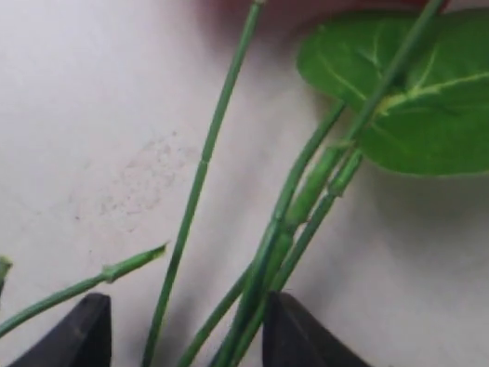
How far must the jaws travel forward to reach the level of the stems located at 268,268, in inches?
1 in
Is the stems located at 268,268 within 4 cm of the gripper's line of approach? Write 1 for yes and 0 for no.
1
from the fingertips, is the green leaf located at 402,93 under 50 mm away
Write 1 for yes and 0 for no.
0
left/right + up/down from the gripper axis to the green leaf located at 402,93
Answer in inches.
right by 2 in and up by 2 in
